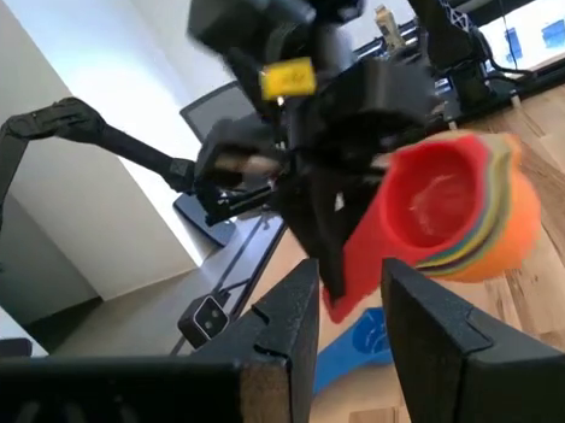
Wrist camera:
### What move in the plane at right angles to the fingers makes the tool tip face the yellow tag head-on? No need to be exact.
Approximately 0.03 metres to the left and 0.05 metres up.

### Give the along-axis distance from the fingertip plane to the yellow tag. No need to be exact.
Close to 0.18 metres.

